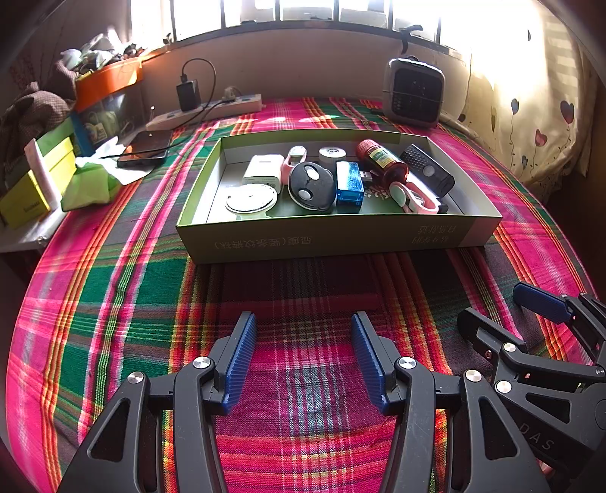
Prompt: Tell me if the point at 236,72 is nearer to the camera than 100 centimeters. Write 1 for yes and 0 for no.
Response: 1

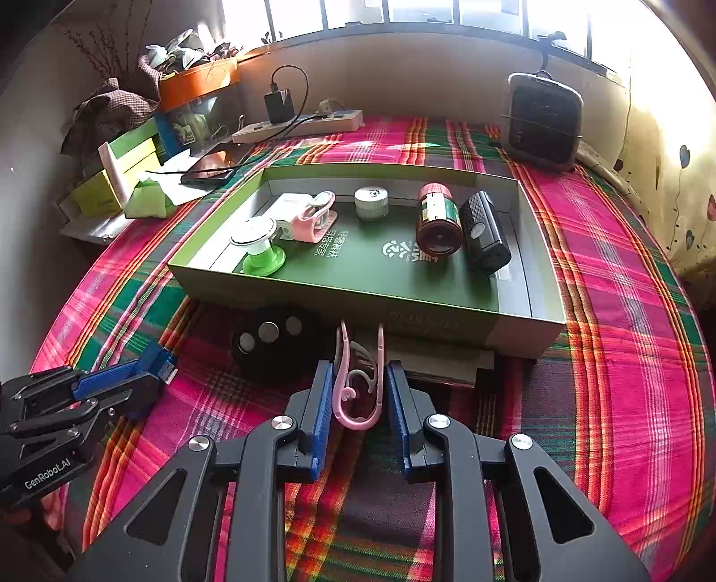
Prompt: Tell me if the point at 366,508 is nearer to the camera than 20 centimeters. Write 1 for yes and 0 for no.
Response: 1

